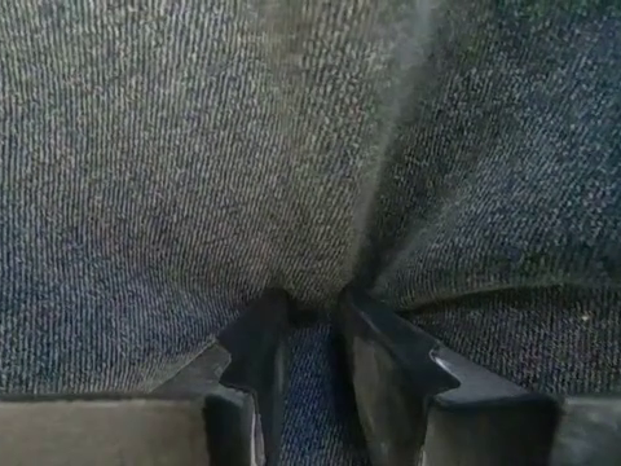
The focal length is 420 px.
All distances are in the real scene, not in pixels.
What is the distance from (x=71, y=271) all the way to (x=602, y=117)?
0.13 meters

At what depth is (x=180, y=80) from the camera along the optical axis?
0.09 meters

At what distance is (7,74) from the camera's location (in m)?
0.09

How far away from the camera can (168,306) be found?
0.11m

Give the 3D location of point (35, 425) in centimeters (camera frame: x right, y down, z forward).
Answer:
(-2.4, 1.7, 3.4)

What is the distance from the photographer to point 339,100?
9.6 cm

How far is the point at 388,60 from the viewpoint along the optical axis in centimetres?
9.6

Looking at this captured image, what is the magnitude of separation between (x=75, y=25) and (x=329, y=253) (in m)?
0.08

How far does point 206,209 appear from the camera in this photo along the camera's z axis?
0.10 meters

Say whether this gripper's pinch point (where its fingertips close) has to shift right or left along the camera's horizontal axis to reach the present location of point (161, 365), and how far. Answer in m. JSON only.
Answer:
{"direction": "left", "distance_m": 0.040}

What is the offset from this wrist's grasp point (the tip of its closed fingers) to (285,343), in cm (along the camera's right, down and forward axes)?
(-0.6, 0.4, -1.8)

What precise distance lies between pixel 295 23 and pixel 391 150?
1.42 inches

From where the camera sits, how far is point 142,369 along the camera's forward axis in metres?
0.11

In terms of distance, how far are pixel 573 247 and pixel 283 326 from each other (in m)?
0.07

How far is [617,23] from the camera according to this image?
0.09m

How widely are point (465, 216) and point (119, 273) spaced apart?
87 millimetres

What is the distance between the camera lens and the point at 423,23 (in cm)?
9.5

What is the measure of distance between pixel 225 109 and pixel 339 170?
30 mm

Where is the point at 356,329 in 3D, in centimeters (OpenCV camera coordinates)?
(1.0, 2.1, 9.0)

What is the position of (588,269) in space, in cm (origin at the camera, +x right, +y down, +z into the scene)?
(6.5, 0.9, 10.4)

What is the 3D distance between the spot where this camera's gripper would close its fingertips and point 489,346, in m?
0.05
